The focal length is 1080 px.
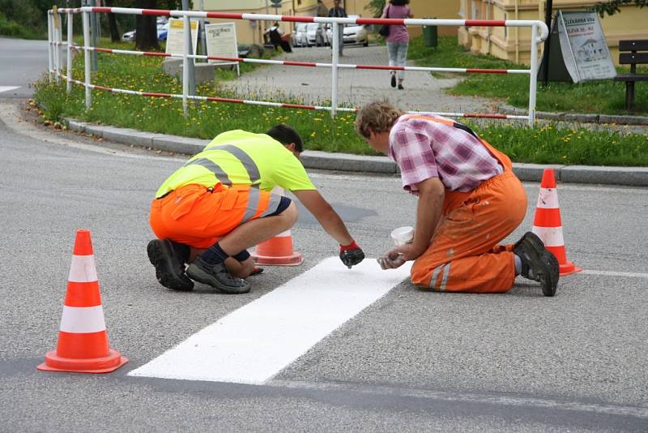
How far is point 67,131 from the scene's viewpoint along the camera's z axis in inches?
555

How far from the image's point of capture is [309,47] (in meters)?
50.3

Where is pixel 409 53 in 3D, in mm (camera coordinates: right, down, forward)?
(2518, -4786, 31797)

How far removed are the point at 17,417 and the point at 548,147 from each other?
7792mm

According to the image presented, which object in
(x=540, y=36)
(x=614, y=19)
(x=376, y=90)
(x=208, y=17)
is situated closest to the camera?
(x=540, y=36)

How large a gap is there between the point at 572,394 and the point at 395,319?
1326mm

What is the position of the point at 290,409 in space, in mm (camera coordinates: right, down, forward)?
(-131, 751, 4211)

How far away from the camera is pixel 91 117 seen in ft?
46.7

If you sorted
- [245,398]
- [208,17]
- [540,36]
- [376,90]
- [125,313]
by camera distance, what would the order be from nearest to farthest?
[245,398] < [125,313] < [540,36] < [208,17] < [376,90]

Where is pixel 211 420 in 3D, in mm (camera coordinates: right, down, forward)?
(-428, 772, 4090)

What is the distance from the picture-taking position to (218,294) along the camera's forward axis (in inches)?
241

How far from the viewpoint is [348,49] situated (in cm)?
4316

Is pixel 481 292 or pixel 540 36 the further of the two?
pixel 540 36

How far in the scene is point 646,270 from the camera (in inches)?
267

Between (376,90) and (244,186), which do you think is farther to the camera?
(376,90)

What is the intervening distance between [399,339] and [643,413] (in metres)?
1.34

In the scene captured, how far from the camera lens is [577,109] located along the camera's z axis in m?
14.8

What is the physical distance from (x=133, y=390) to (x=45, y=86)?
13.2m

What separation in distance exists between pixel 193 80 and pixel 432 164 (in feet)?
29.1

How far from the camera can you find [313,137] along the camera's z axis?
469 inches

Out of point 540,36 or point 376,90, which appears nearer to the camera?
point 540,36

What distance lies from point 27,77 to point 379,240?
57.6ft

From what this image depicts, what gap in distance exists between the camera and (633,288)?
6.29m
